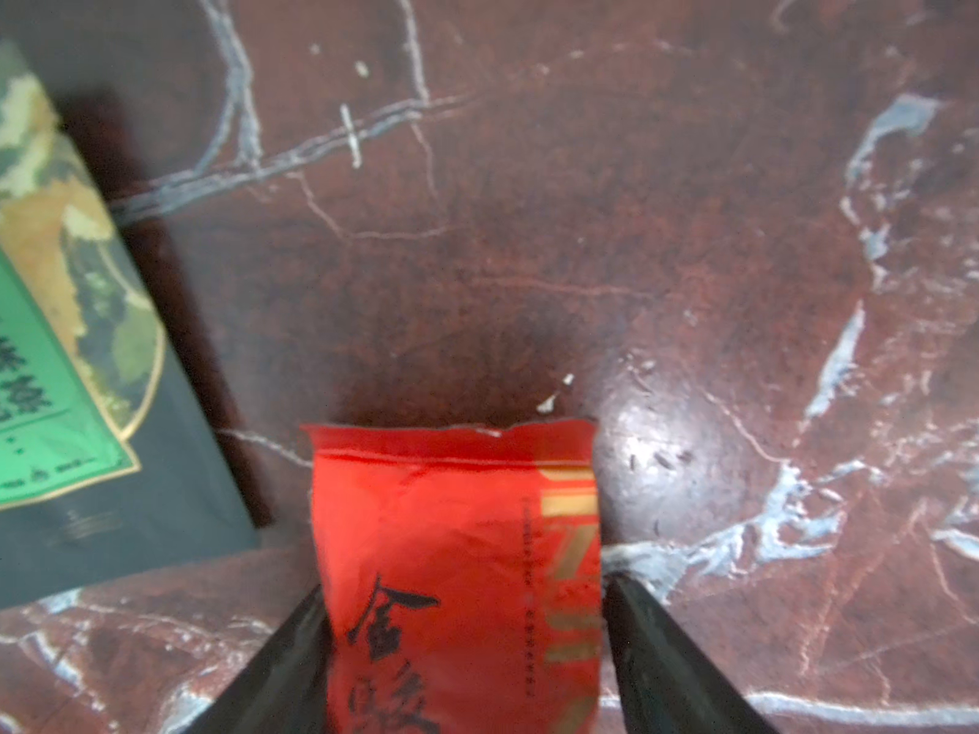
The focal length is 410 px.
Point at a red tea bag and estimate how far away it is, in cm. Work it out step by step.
Location: (448, 597)
Endpoints: (323, 582), (600, 576)
Apparent size = sqrt((600 - 323)^2 + (582 - 576)^2) = 277 px
Real size ≈ 4.8 cm
Depth = focal length * real size / apparent size = 410 * 4.8 / 277 = 7.1 cm
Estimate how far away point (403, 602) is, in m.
0.071
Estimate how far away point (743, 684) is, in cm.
10.3
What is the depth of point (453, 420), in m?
0.086
